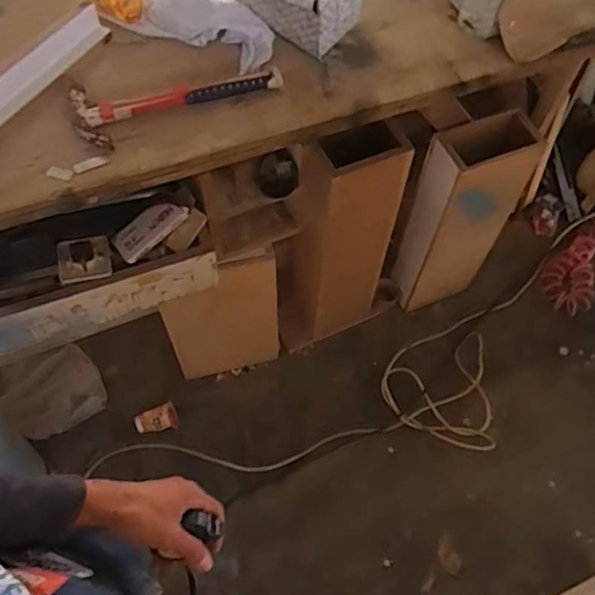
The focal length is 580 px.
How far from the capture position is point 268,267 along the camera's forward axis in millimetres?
1223

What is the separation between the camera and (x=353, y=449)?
56.35 inches

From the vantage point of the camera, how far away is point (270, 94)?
0.922 meters

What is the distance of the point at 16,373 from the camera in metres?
1.503

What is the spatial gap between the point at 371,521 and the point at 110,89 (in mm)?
1074

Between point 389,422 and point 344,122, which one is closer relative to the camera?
point 344,122

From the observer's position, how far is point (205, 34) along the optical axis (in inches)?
38.04

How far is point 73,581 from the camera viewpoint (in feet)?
1.717

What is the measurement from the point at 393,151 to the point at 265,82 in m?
0.272

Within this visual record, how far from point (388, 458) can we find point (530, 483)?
1.158ft

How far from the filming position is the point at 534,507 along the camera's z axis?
137.2 cm

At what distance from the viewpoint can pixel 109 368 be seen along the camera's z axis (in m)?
1.501

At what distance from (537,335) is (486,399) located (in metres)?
0.301

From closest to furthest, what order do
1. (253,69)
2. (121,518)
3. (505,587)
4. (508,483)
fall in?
(121,518)
(253,69)
(505,587)
(508,483)

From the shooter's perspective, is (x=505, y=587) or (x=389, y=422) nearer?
(x=505, y=587)

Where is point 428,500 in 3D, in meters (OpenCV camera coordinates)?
(0.316, 0.486, 1.381)

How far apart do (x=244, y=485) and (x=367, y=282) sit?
576 millimetres

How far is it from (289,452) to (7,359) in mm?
751

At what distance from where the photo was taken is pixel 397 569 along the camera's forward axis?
4.322 ft

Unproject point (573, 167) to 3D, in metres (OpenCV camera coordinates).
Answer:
(0.874, -0.409, 1.820)

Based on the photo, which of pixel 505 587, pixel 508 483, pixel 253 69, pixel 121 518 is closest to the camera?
pixel 121 518

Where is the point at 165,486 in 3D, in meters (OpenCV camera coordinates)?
(-0.135, 0.194, 0.599)

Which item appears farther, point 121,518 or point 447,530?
point 447,530
